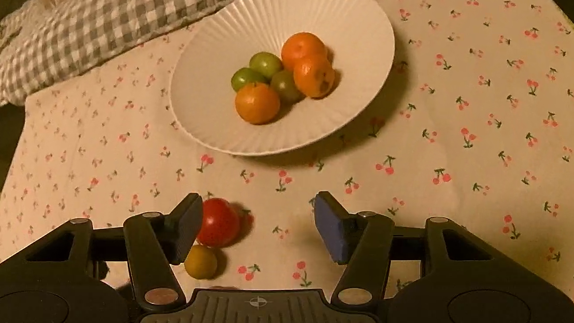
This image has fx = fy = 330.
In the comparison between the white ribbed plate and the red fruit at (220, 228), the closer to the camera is the red fruit.
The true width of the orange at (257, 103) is 0.04 metres.
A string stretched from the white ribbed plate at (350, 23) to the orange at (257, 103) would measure 0.12 metres.
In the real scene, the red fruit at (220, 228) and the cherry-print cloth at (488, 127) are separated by 0.22 metres, point to point.
